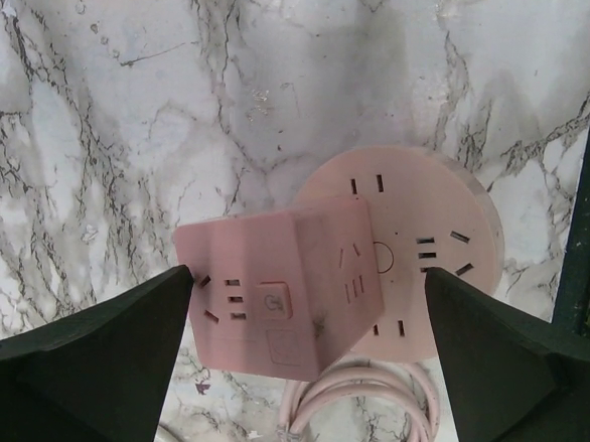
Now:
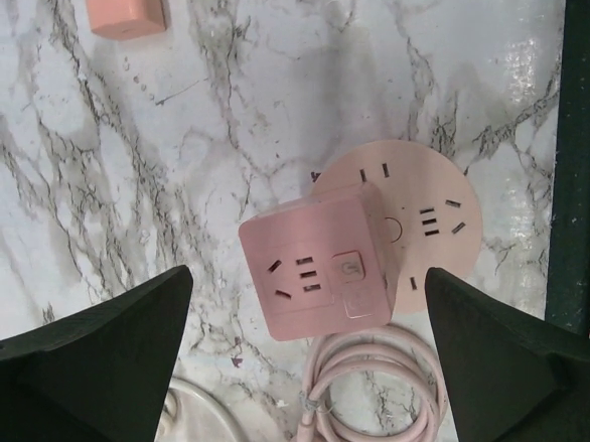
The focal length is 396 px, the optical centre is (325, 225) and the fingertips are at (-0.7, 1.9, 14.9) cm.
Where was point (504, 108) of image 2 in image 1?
[537, 124]
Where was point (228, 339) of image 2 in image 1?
[193, 362]
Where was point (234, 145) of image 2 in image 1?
[224, 129]
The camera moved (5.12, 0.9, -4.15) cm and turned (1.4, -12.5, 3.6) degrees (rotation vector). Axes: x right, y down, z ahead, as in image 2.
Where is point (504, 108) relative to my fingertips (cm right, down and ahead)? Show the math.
Match in image 1: (537, 124)
Lens distortion: small
With the camera's turn undone = (537, 124) rotated by (-1.4, 12.5, -3.6) degrees = (655, 101)
Parallax in x = 655 − 504 = 151 px
Pixels from centre = 655 − 325 = 330 px
Depth = (focal length × move right − pixels from centre × move ahead) / parallax = (396 × 5.12 − 330 × (-4.15)) / 151 = (2027.52 − (-1369.5)) / 151 = 3397.02 / 151 = 22.5 cm
Right of the camera = (x − centre x) × depth / focal length = (504 − 325) × 22.5 / 396 = 10.2 cm
Down from the camera = (y − centre y) × depth / focal length = (108 − 225) × 22.5 / 396 = -6.6 cm
Offset = (right, down, depth) − fingertips = (10.2, -6.6, 22.5) − (-0.7, 1.9, 14.9) = (10.9, -8.5, 7.6) cm
Between the fingers? no
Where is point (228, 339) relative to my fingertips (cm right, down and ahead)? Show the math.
Match in image 1: (193, 362)
Lens distortion: small
With the camera's turn undone = (193, 362) rotated by (-1.4, 12.5, -3.6) degrees = (292, 372)
Parallax in x = 292 − 228 = 64 px
Pixels from centre = 292 − 325 = -33 px
Depth = (focal length × move right − pixels from centre × move ahead) / parallax = (396 × 5.12 − (-33) × (-4.15)) / 64 = (2027.52 − 136.95) / 64 = 1890.57 / 64 = 29.5 cm
Right of the camera = (x − centre x) × depth / focal length = (228 − 325) × 29.5 / 396 = -7.2 cm
Down from the camera = (y − centre y) × depth / focal length = (339 − 225) × 29.5 / 396 = 8.5 cm
Offset = (right, down, depth) − fingertips = (-7.2, 8.5, 29.5) − (-0.7, 1.9, 14.9) = (-6.5, 6.6, 14.6) cm
Between the fingers? no
